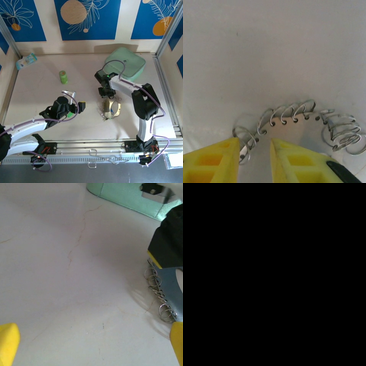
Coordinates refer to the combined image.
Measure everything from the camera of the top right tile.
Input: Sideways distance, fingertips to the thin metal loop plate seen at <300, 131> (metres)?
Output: right: 0.040 metres
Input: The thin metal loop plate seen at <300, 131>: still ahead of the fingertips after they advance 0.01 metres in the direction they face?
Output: yes
